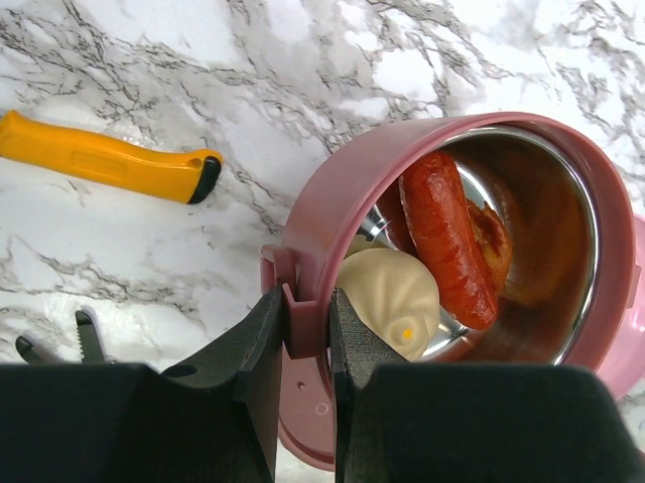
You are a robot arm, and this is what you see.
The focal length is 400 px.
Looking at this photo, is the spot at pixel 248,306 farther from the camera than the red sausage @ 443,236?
yes
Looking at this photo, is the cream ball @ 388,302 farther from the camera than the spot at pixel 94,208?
no
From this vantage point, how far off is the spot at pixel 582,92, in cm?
37.2 cm
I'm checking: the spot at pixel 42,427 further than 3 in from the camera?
no
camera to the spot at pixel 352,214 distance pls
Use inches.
4.8 in
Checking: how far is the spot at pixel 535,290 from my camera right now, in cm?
20.2 cm
